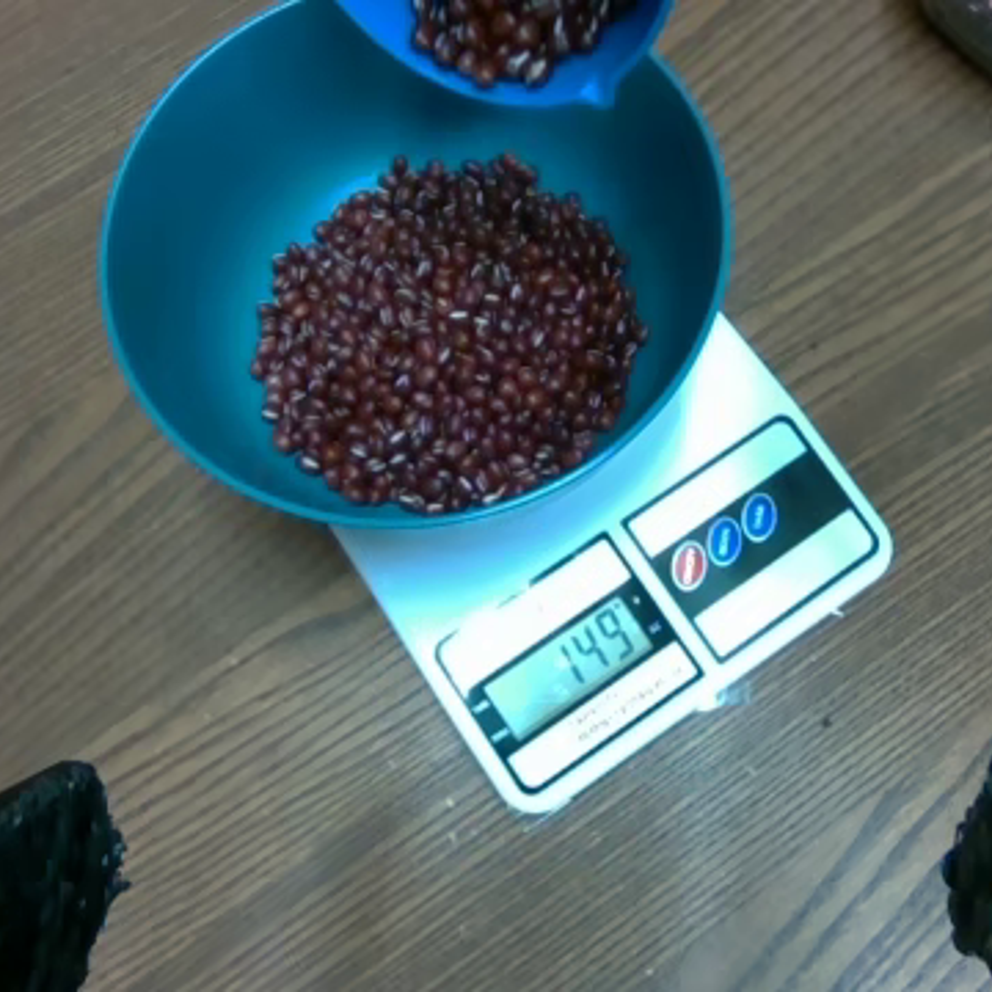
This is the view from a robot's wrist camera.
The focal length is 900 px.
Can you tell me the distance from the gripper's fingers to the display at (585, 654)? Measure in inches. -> 7.6
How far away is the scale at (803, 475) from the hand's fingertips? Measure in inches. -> 8.9
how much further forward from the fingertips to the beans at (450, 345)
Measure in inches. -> 7.5
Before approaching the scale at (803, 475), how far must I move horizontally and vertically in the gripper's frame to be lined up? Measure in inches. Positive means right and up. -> 3.3, -2.1
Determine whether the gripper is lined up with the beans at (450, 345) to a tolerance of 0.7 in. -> no
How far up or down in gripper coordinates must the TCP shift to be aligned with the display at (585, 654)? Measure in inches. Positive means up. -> -3.9
